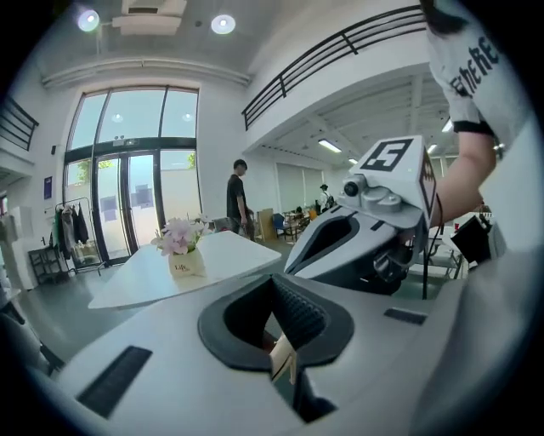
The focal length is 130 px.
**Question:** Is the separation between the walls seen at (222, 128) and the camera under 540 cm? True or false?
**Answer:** True.

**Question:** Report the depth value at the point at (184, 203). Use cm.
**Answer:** Approximately 270.0 cm.

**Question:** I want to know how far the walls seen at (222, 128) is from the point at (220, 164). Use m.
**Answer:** Roughly 1.031 m.

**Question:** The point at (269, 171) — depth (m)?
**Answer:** About 3.854 m from the camera.

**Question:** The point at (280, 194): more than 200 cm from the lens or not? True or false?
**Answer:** True.

